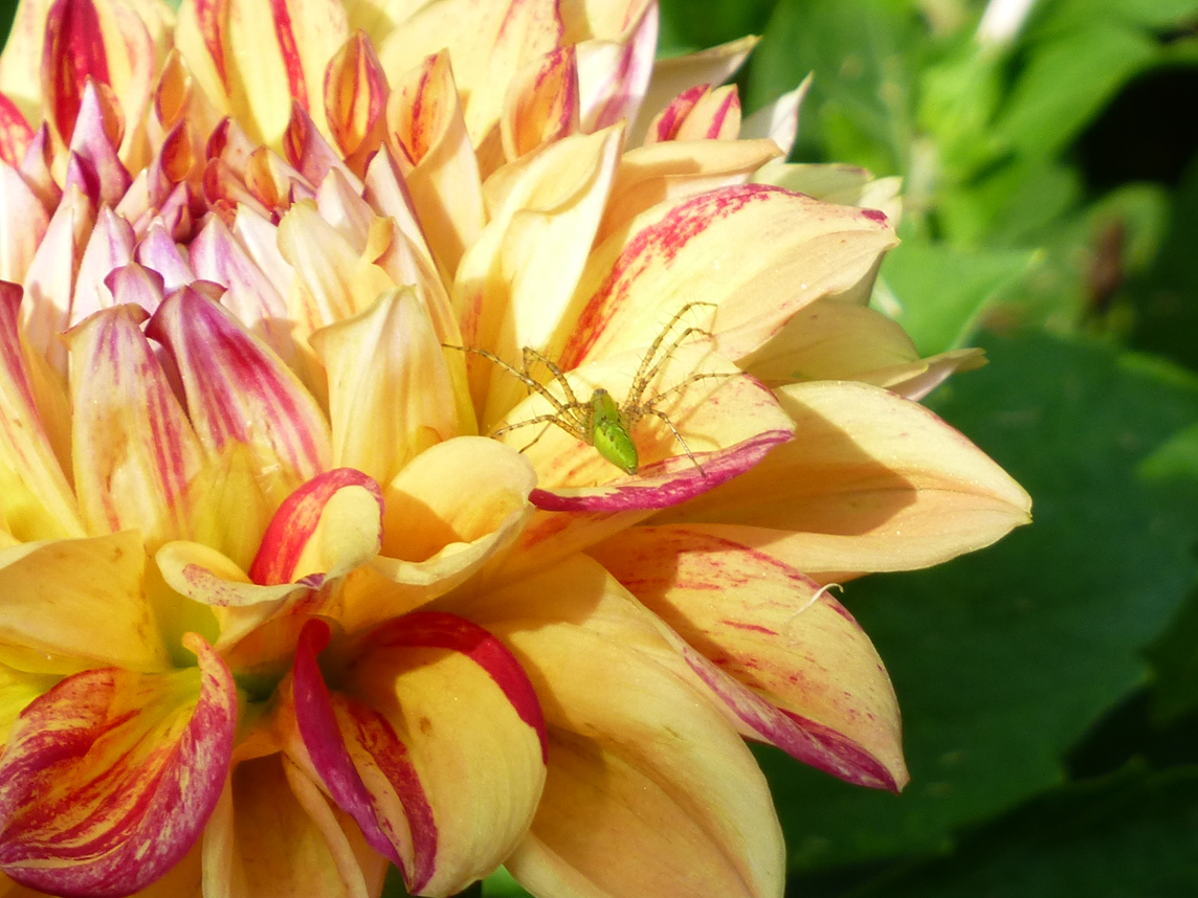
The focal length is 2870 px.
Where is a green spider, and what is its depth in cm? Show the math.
Position in the image: (603, 407)
Endpoints: (488, 432), (731, 374)
Size in pixels = sqrt((731 - 488)**2 + (432 - 374)**2) = 250 px
True size ~ 1.6 cm
Depth = focal length * true size / size in pixels = 2870 * 1.6 / 250 = 18.4 cm
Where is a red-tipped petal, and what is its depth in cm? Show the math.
Position in the image: (112, 778)
Endpoints: (5, 869), (227, 675)
Size in pixels = sqrt((227 - 5)**2 + (869 - 675)**2) = 295 px
True size ~ 1.8 cm
Depth = focal length * true size / size in pixels = 2870 * 1.8 / 295 = 17.5 cm
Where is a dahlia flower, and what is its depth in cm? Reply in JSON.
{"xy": [222, 501], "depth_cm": 18.7}
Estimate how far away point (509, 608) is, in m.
0.19
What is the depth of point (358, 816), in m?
0.17
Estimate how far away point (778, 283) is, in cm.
18.6
